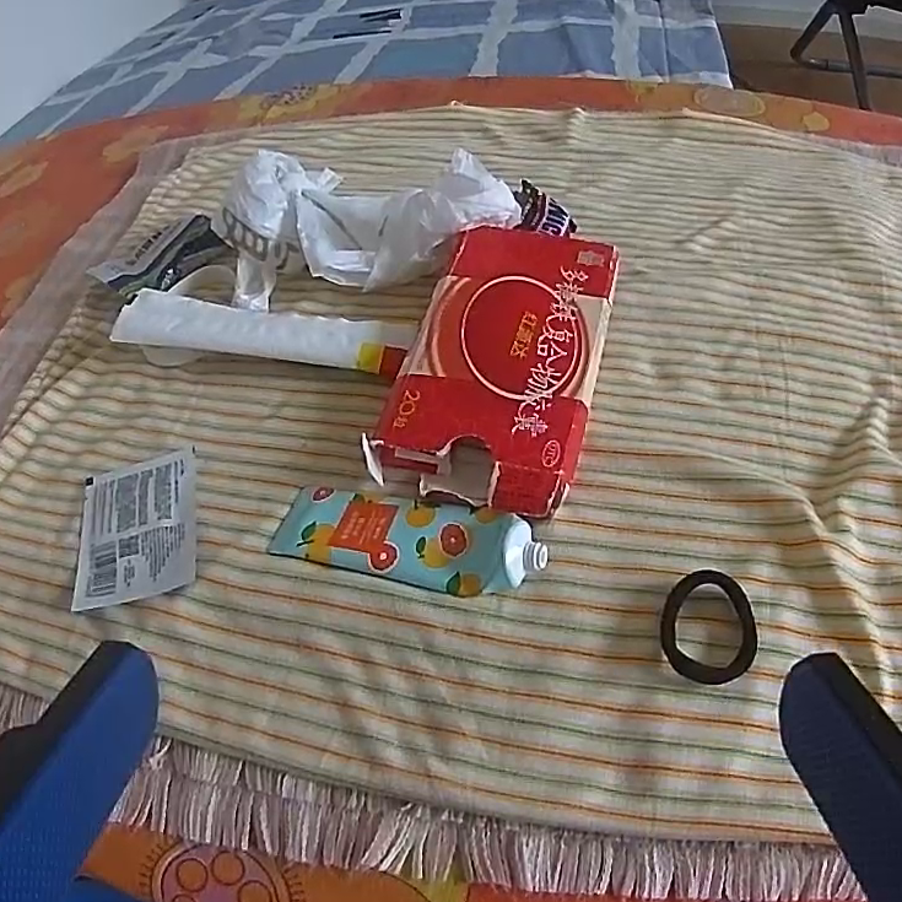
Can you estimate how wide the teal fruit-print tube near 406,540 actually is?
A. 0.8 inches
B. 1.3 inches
B
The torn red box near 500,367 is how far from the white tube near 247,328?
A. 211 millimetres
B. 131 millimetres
B
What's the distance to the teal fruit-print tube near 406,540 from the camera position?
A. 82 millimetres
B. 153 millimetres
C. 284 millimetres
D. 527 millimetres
C
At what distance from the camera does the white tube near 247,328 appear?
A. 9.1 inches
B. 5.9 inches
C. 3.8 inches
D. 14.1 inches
D
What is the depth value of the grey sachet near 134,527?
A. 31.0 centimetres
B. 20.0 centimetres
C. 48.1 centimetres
A
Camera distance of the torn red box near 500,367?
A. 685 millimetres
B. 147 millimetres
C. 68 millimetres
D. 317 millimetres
D
